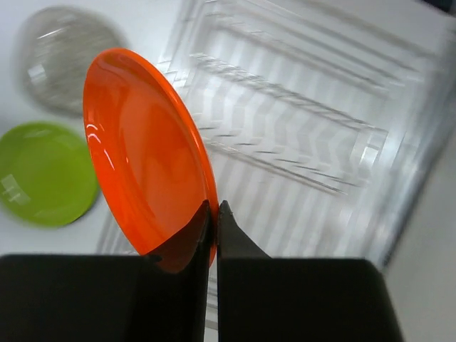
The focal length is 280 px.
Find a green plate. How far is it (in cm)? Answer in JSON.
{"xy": [48, 178], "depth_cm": 40.6}
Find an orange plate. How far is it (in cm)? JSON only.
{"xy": [151, 160], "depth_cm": 20.0}
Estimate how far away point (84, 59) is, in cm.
40.2
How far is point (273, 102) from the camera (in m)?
0.422
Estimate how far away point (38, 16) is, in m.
0.395
